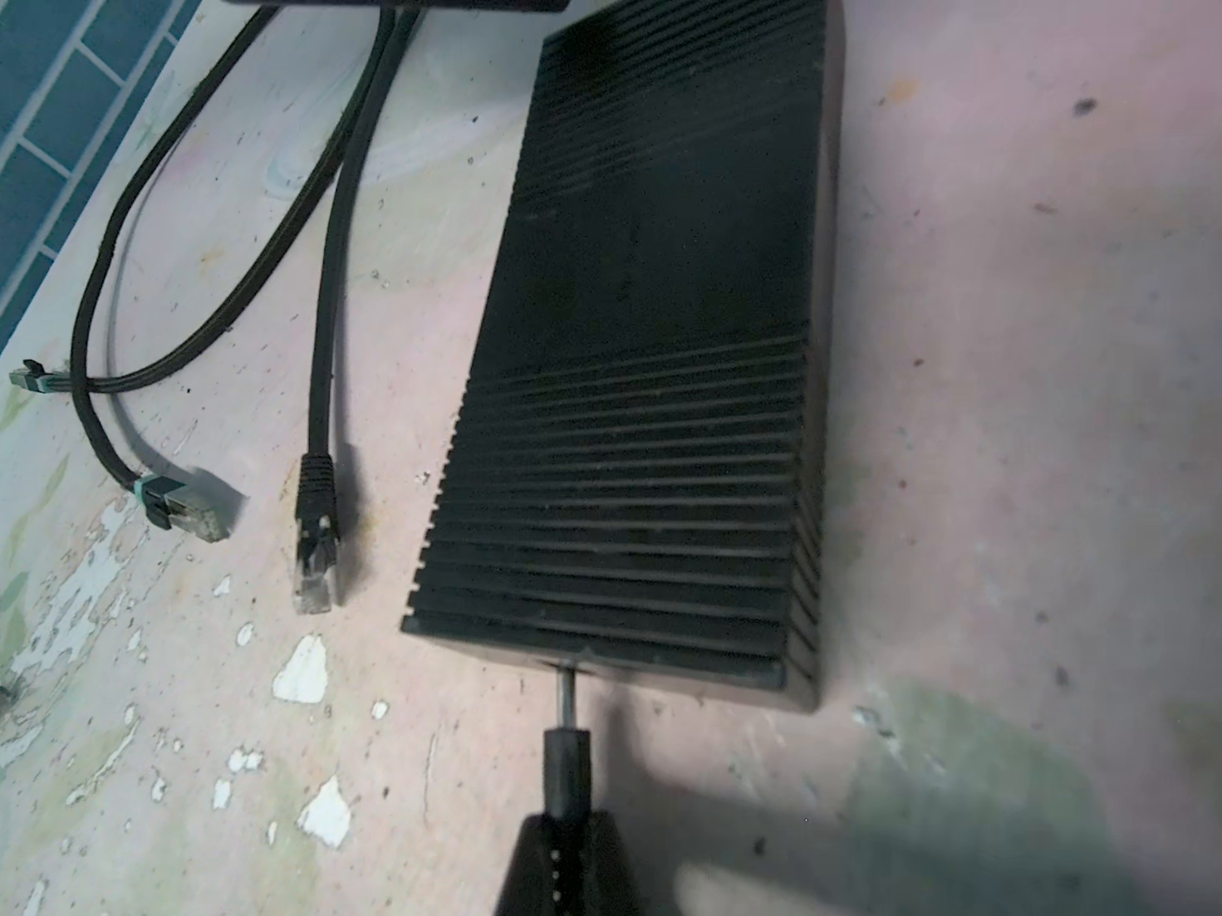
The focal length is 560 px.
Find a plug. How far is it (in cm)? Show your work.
Position in the image: (318, 489)
Edges: (315, 613), (320, 454)
Size in pixels = √((320 - 315)² + (613 - 454)²) = 159 px
Actual size ≈ 4.3 cm
Depth = focal length × actual size / size in pixels = 560 × 4.3 / 159 = 15.1 cm
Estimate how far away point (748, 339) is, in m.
0.09
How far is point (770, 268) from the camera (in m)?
0.09
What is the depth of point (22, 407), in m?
0.36
